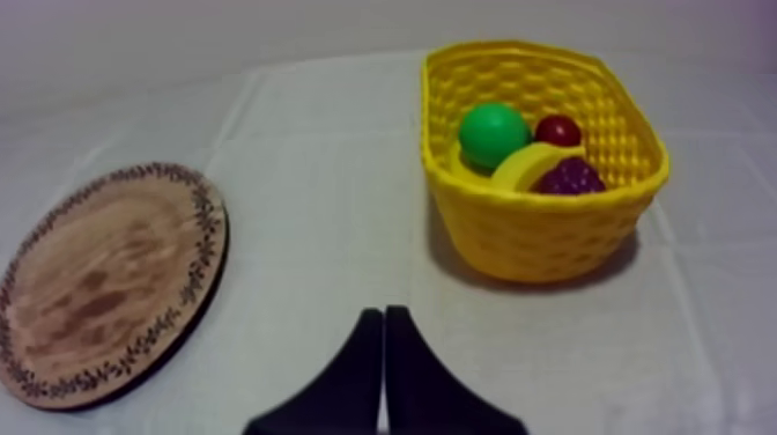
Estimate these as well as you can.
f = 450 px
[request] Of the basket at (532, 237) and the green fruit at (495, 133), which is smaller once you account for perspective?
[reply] green fruit
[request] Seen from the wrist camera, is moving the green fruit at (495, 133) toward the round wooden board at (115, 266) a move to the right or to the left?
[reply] left
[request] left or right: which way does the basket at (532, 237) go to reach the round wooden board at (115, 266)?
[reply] left
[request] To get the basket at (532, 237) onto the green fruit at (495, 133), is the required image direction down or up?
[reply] up
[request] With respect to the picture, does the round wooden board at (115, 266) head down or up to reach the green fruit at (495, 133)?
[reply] up
